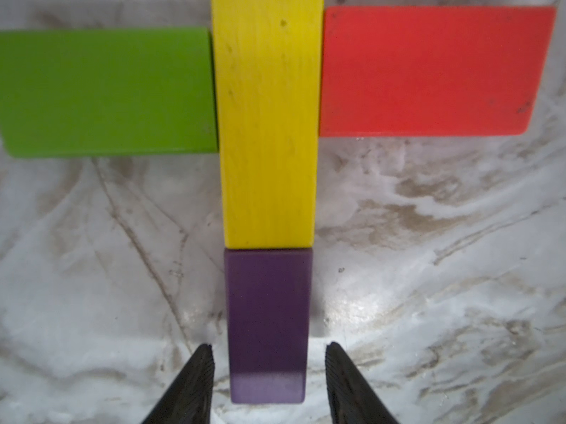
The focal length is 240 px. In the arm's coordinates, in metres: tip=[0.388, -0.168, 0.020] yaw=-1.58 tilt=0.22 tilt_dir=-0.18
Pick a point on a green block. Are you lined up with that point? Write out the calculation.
Green block: pixel (101, 91)
Where the gripper would land: (270, 354)
Error right in the picture ≈ -0.045 m
Error up in the picture ≈ 0.089 m
Picture right, in the arm's axes = (cos(yaw), sin(yaw)) = (cos(-1.58), sin(-1.58)) = (-0.009, -1.000)
Picture up, in the arm's axes = (-sin(yaw), cos(yaw)) = (1.000, -0.009)
Move = error right × picture right + error up × picture up = -0.045 × (-0.009, -1.000) + 0.089 × (1.000, -0.009) = (0.089, 0.044) m
Target = tip + move = (0.388, -0.168) + (0.089, 0.044) = (0.477, -0.124) m
Length of the move = √(0.089² + 0.044²) = 0.099 m
Lined up (within 0.02 m)? 0.099 ≥ 0.02, so no
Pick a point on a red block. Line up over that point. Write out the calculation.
Red block: pixel (428, 69)
Where the gripper would land: (270, 354)
Error right in the picture ≈ 0.043 m
Error up in the picture ≈ 0.092 m
Picture right, in the arm's axes = (cos(yaw), sin(yaw)) = (cos(-1.58), sin(-1.58)) = (-0.009, -1.000)
Picture up, in the arm's axes = (-sin(yaw), cos(yaw)) = (1.000, -0.009)
Move = error right × picture right + error up × picture up = 0.043 × (-0.009, -1.000) + 0.092 × (1.000, -0.009) = (0.092, -0.044) m
Target = tip + move = (0.388, -0.168) + (0.092, -0.044) = (0.480, -0.212) m
Length of the move = √(0.092² + (-0.044)²) = 0.102 m
Already lined up (within 0.02 m)? 0.102 ≥ 0.02, so no
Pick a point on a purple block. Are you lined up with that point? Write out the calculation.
Purple block: pixel (268, 323)
Where the gripper would land: (270, 354)
Error right in the picture ≈ 0.000 m
Error up in the picture ≈ 0.018 m
Picture right, in the arm's axes = (cos(yaw), sin(yaw)) = (cos(-1.58), sin(-1.58)) = (-0.009, -1.000)
Picture up, in the arm's axes = (-sin(yaw), cos(yaw)) = (1.000, -0.009)
Move = error right × picture right + error up × picture up = 0.000 × (-0.009, -1.000) + 0.018 × (1.000, -0.009) = (0.018, 0.000) m
Target = tip + move = (0.388, -0.168) + (0.018, 0.000) = (0.406, -0.168) m
Length of the move = √(0.018² + 0.000²) = 0.018 m
Lined up (within 0.02 m)? 0.018 < 0.02, so yes
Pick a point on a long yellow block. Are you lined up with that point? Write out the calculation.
Long yellow block: pixel (268, 124)
Where the gripper would land: (270, 354)
Error right in the picture ≈ 0.000 m
Error up in the picture ≈ 0.080 m
Picture right, in the arm's axes = (cos(yaw), sin(yaw)) = (cos(-1.58), sin(-1.58)) = (-0.009, -1.000)
Picture up, in the arm's axes = (-sin(yaw), cos(yaw)) = (1.000, -0.009)
Move = error right × picture right + error up × picture up = 0.000 × (-0.009, -1.000) + 0.080 × (1.000, -0.009) = (0.080, -0.001) m
Target = tip + move = (0.388, -0.168) + (0.080, -0.001) = (0.468, -0.169) m
Length of the move = √(0.080² + (-0.001)²) = 0.080 m
Lined up (within 0.02 m)? 0.080 ≥ 0.02, so no
